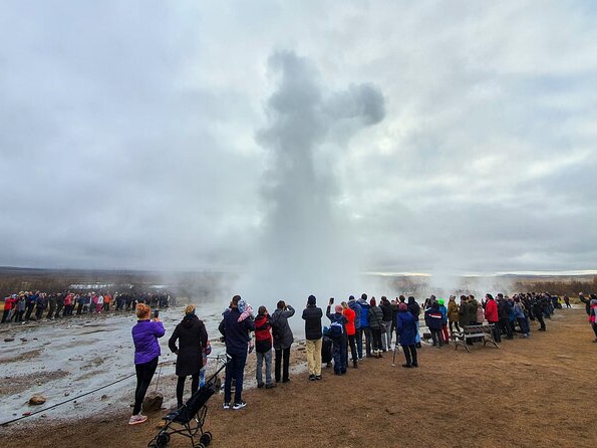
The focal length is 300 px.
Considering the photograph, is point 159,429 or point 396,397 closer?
point 159,429

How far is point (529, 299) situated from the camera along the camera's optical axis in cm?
1781

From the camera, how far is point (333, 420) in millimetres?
5508

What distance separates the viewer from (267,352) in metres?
7.32

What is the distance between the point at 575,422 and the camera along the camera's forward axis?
4.88 meters

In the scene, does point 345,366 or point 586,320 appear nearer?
point 345,366

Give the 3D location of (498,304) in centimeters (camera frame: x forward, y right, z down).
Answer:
(1305, 876, 359)

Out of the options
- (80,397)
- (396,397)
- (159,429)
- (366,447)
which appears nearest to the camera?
(366,447)

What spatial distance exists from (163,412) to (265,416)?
6.97 feet

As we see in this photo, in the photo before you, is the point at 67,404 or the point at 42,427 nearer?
the point at 42,427

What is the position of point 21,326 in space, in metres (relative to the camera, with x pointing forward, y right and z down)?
(20.59, -18.18, 6.85)

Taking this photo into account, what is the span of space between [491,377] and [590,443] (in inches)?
134

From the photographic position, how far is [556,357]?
933 centimetres

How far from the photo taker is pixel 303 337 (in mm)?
16584

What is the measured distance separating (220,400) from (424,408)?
171 inches

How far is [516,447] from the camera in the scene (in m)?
4.25

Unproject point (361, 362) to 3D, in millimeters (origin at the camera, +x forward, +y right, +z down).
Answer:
(9805, 2069, 4518)

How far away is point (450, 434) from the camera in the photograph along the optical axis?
4765 mm

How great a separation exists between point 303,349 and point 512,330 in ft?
31.2

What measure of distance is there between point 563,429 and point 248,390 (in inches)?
243

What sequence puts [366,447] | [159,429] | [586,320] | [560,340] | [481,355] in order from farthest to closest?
[586,320] > [560,340] > [481,355] > [159,429] > [366,447]

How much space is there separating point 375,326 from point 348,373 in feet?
7.75

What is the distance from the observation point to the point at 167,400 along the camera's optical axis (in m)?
7.06
